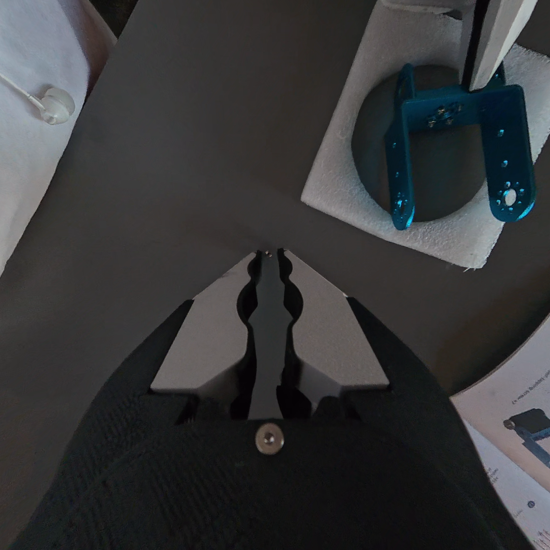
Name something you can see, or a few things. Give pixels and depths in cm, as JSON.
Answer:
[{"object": "foam", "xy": [337, 181], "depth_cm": 13.9}, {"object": "tiny metal screw", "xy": [268, 252], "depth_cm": 15.5}, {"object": "white earbud", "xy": [55, 106], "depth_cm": 13.6}]

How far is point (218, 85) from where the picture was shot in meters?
0.14

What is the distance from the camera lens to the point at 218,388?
6.6 cm

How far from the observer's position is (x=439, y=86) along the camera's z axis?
143 mm

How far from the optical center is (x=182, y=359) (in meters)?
0.07

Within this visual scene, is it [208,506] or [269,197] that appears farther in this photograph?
[269,197]

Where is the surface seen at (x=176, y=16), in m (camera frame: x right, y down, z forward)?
(-0.060, -0.156, 0.141)

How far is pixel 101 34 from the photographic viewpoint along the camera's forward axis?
0.16 m

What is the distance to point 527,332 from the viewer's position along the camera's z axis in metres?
0.16

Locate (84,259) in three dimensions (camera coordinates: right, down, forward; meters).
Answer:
(-0.128, -0.011, 0.157)

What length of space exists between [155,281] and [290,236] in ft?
0.31

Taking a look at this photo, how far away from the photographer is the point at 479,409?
0.522ft

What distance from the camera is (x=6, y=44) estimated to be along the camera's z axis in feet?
0.39

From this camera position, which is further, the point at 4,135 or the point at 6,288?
the point at 6,288

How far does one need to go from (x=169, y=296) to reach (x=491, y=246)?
0.21m

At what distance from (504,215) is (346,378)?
0.13m

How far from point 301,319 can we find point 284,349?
0.279 ft

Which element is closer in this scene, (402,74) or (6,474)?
(402,74)
